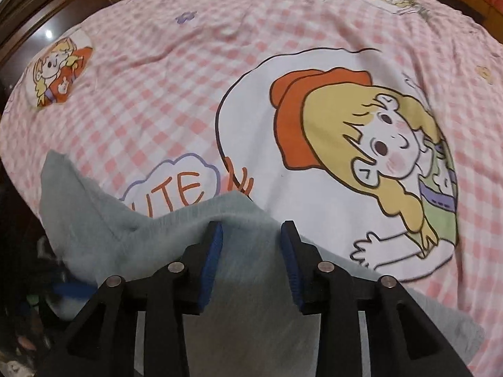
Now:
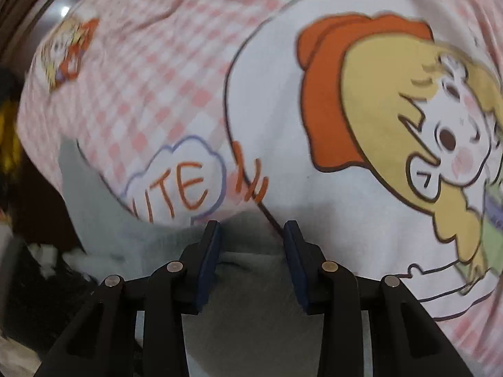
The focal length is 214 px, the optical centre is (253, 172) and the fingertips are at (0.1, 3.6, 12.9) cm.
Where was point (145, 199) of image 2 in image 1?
[146, 200]
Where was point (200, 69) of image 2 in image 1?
[193, 106]
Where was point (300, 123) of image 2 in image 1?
[275, 140]
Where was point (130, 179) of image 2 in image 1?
[130, 186]
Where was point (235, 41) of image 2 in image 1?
[223, 87]
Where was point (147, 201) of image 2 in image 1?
[148, 201]
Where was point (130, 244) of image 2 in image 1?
[127, 241]
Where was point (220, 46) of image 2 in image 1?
[210, 90]
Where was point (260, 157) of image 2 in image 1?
[246, 166]
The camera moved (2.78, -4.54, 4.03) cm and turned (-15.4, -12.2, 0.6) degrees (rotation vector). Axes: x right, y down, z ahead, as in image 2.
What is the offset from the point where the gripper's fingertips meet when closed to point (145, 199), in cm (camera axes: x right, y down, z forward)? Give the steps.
Match in image 1: (146, 200)
Lens distortion: large, but it has little effect on this depth
With the camera's turn undone = (146, 200) rotated by (15.4, 12.2, -0.6) degrees = (198, 143)
Shift in y = 143 - 199 = -56 px
Pixels from centre = 143 - 172 = -29 px
Depth = (focal length * move down - pixels from centre * move ahead) / shift = (214 * (-4.54) - (-29) * 4.03) / (-56) = (-971.56 - (-116.87)) / (-56) = -854.69 / (-56) = 15.3 cm
Right of the camera ~ -8.6 cm
Down from the camera ~ 2.2 cm
From the fingertips = (right, down, depth) - fingertips = (-8.6, 2.2, 15.3) - (0.1, 3.6, 12.9) = (-8.7, -1.4, 2.4) cm
Is that point where the fingertips would close? no
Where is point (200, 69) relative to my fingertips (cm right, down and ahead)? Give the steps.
Match in image 1: (193, 106)
Lens distortion: large, but it has little effect on this depth
With the camera's turn undone = (193, 106) rotated by (15.4, 12.2, -0.6) degrees = (235, 40)
Shift in x = 235 - 200 = 35 px
Pixels from centre = 235 - 253 = -18 px
Depth = (focal length * move right - pixels from centre * move ahead) / shift = (214 * 2.78 - (-18) * 4.03) / 35 = (594.92 - (-72.54)) / 35 = 667.46 / 35 = 19.1 cm
Right of the camera ~ -5.3 cm
Down from the camera ~ -10.3 cm
From the fingertips = (right, down, depth) - fingertips = (-5.3, -10.3, 19.1) - (0.1, 3.6, 12.9) = (-5.4, -13.9, 6.2) cm
Is that point where the fingertips would close? no
